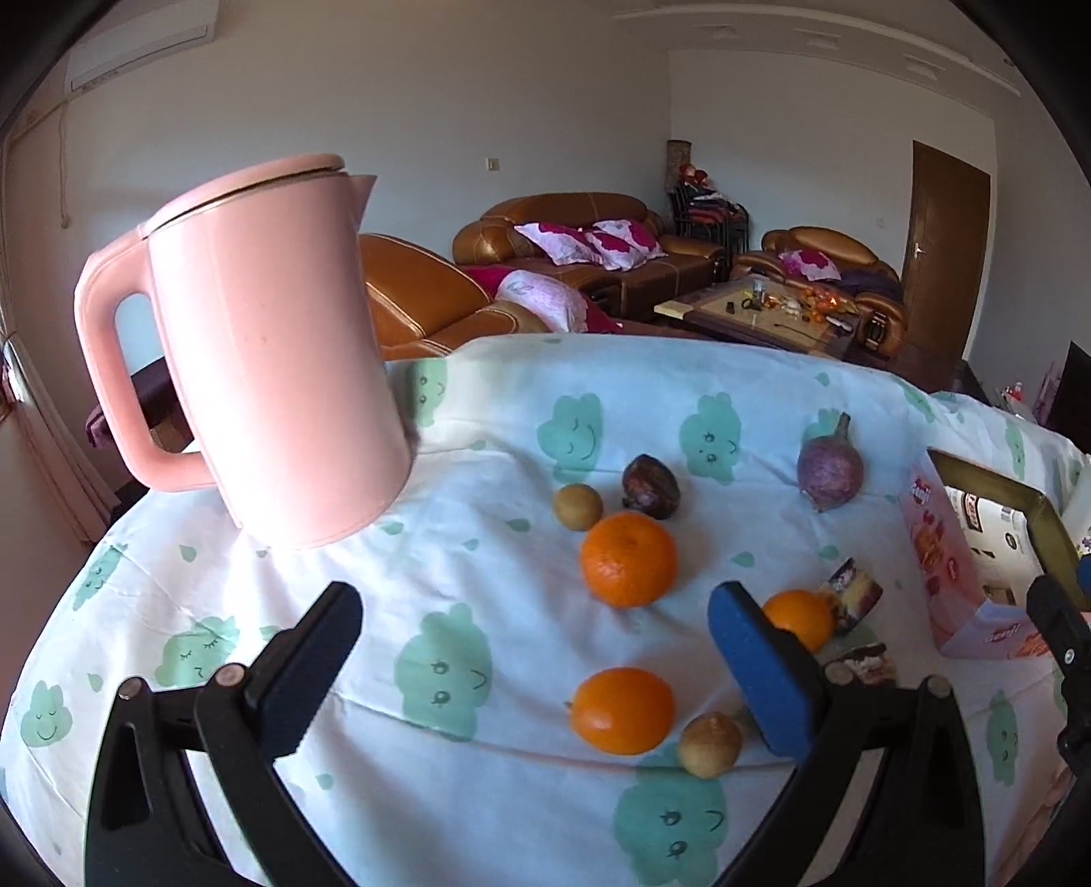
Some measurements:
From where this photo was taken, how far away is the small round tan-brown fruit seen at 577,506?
226 mm.
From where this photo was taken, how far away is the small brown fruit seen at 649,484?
224 mm.
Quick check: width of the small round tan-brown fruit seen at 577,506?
That'd be about 28 mm.
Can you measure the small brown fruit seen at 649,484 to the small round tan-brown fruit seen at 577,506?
I get 41 mm.
